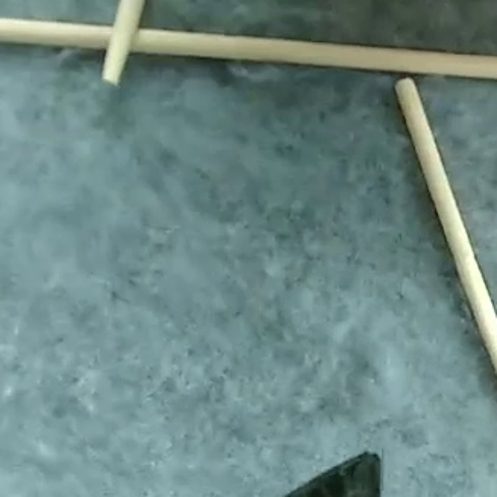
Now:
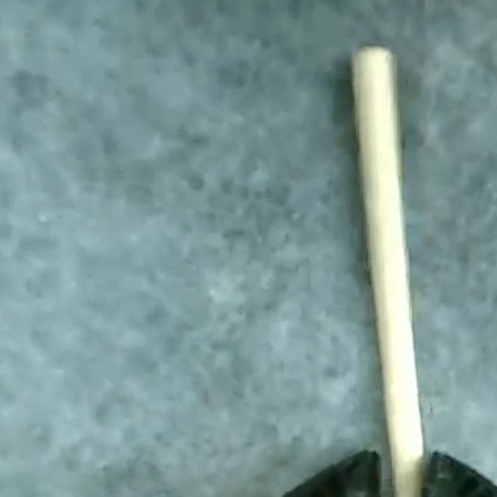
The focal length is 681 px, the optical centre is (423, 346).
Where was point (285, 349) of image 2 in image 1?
[309, 309]
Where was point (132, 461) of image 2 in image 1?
[209, 389]
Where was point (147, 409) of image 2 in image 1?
[221, 353]
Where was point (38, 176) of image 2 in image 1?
[166, 211]
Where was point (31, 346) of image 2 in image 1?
[150, 314]
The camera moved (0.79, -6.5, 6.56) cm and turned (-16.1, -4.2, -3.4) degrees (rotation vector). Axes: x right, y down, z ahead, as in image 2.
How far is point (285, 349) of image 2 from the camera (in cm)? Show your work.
Same point in image 1: (309, 309)
Lens distortion: small
Corrected for the turn = (309, 309) rotated by (16.1, 4.2, 3.4) degrees = (363, 104)
Parallax in y = 104 - 349 = -245 px
Pixels from centre = 104 - 346 = -242 px
Depth = (focal length * move down - pixels from centre * move ahead) / parallax = (681 * (-6.5) - (-242) * 6.56) / (-245) = (-4426.5 - (-1587.52)) / (-245) = -2838.98 / (-245) = 11.6 cm
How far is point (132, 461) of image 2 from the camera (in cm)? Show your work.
Same point in image 1: (209, 389)
Lens distortion: small
Corrected for the turn = (209, 389) rotated by (16.1, 4.2, 3.4) degrees = (262, 185)
Parallax in y = 185 - 461 = -276 px
Pixels from centre = 185 - 346 = -161 px
Depth = (focal length * move down - pixels from centre * move ahead) / parallax = (681 * (-6.5) - (-161) * 6.56) / (-276) = (-4426.5 - (-1056.16)) / (-276) = -3370.34 / (-276) = 12.2 cm
